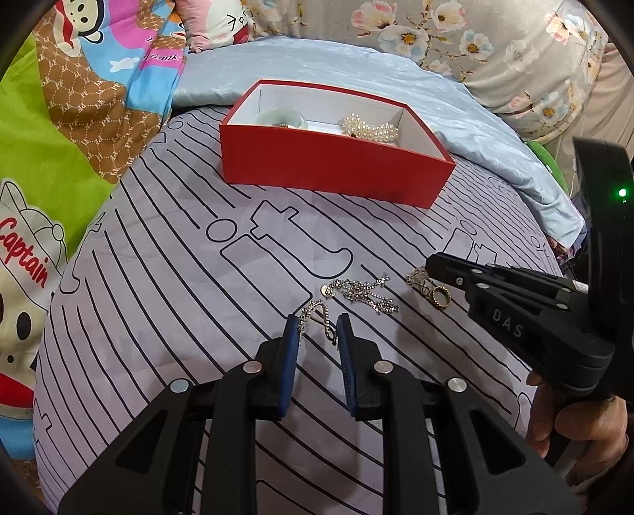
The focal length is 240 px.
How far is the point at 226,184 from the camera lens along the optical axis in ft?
0.73

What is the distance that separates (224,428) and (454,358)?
17.8 cm

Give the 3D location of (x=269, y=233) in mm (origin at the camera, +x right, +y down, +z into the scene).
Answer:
(-39, -19, 197)

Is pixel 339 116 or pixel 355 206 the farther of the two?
pixel 339 116

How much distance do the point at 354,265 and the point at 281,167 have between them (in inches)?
4.37

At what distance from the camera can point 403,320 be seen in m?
0.17

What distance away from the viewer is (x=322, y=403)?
5.21 inches

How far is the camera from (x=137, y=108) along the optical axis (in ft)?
0.86

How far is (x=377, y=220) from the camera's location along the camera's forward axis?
22.7cm

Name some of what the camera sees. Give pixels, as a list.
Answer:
- gold ring (441, 296)
- sparkly chain (317, 315)

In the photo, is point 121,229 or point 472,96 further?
point 472,96

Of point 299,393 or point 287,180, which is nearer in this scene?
point 299,393

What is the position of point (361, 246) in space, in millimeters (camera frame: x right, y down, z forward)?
(38, -9, 206)

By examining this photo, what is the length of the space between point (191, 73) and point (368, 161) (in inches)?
17.80

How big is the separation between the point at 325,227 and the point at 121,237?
0.19 meters

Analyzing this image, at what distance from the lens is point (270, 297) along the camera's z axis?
16.7cm

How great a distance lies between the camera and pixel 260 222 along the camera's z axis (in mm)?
202

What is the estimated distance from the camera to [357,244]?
20.6 centimetres
